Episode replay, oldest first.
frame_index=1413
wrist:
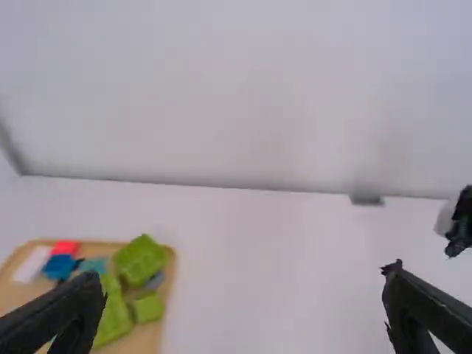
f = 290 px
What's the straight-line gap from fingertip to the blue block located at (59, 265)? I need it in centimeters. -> 44.4
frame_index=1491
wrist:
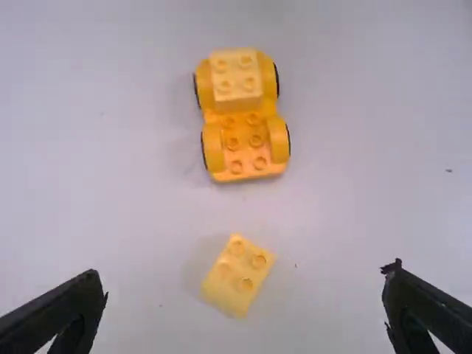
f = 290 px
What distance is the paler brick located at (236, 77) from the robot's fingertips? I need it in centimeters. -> 14.1
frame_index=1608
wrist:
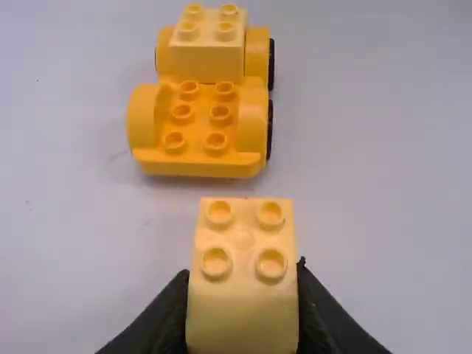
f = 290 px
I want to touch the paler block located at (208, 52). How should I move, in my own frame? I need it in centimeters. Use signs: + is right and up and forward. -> [-1.5, 6.8, 6.8]
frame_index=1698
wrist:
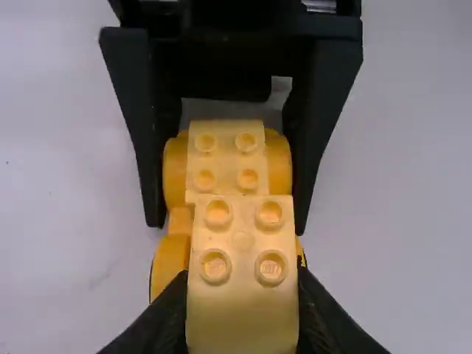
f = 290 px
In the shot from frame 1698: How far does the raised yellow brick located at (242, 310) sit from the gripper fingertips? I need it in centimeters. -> 1.6
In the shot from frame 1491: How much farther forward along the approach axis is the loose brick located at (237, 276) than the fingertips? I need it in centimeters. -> 6.5
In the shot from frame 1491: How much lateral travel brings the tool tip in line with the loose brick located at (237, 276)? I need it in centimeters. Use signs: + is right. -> -0.3
